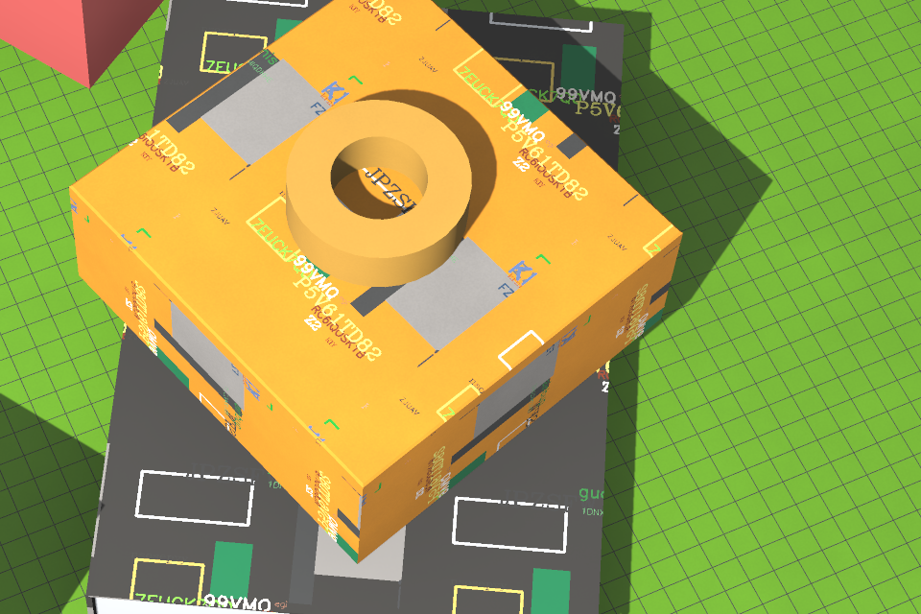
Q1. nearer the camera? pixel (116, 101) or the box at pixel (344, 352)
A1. The box at pixel (344, 352)

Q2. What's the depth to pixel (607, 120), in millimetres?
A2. 1032 mm

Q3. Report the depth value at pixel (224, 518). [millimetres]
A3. 945 mm

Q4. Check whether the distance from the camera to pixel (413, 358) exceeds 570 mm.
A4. Yes

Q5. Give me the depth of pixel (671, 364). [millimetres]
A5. 1016 mm

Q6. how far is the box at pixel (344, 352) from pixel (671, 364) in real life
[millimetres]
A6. 156 mm

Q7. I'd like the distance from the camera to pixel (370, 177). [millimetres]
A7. 942 mm

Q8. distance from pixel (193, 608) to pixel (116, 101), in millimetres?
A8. 218 mm

